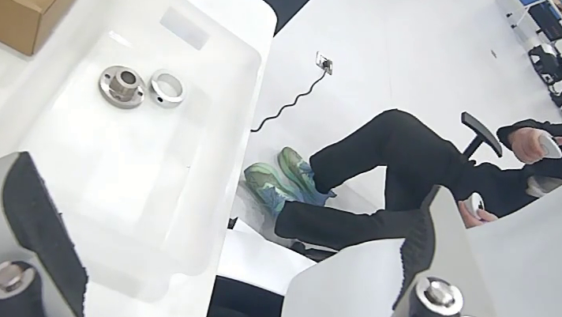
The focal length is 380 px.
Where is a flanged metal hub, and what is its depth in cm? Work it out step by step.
Pixel: (121, 86)
Endpoints: (122, 66), (122, 108)
Span in the image = 108 - 66 = 42 px
True span ≈ 5.0 cm
Depth = focal length * true span / span in the image = 380 * 5.0 / 42 = 45.2 cm
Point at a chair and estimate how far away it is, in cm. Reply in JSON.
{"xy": [483, 134], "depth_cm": 140.6}
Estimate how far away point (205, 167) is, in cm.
46.9
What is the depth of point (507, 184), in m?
1.14
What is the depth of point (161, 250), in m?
0.40
